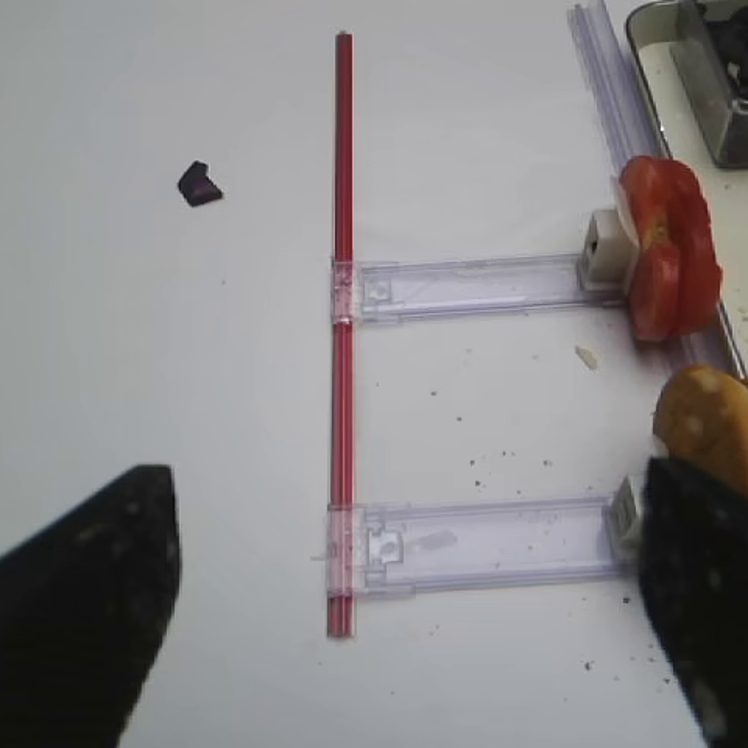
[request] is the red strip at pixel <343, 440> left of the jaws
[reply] yes
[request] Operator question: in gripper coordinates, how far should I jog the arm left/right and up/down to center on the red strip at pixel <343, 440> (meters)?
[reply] left 0.03 m, then down 0.11 m
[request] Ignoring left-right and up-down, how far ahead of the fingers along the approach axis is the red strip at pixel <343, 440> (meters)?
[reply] 0.22 m
